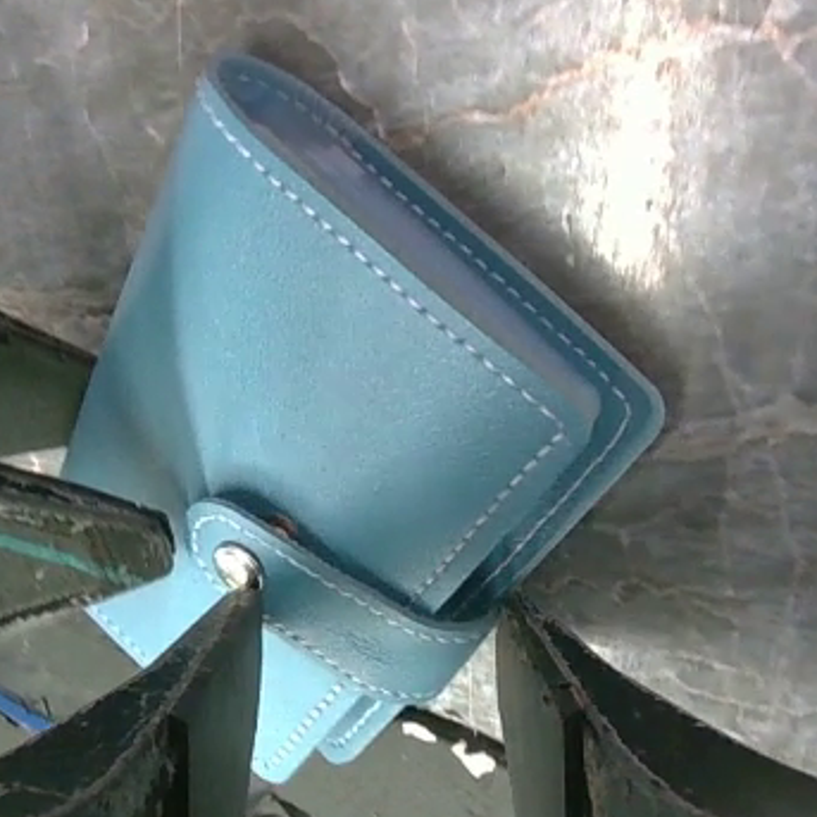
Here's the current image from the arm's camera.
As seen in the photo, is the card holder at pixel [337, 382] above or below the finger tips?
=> above
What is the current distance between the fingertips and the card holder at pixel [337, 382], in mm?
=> 40 mm
